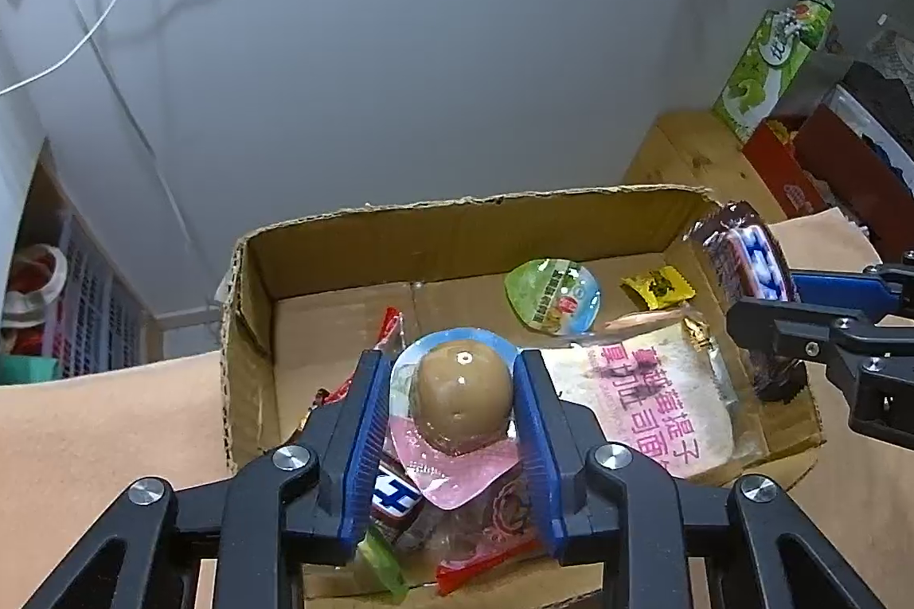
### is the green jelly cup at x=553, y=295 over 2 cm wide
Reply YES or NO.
YES

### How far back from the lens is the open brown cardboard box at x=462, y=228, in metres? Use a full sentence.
Seen from the camera, the open brown cardboard box at x=462, y=228 lies at a depth of 0.236 m.

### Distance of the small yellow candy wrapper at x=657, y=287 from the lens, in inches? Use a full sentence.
In this image, the depth of the small yellow candy wrapper at x=657, y=287 is roughly 10.4 in.

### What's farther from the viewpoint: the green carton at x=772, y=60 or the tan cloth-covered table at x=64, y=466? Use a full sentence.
Of the green carton at x=772, y=60 and the tan cloth-covered table at x=64, y=466, the one sitting further away is the green carton.

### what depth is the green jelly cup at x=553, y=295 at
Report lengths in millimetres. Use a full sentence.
The depth of the green jelly cup at x=553, y=295 is 247 mm.

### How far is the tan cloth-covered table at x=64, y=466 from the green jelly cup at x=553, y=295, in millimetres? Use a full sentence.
The straight-line distance between the tan cloth-covered table at x=64, y=466 and the green jelly cup at x=553, y=295 is 279 mm.

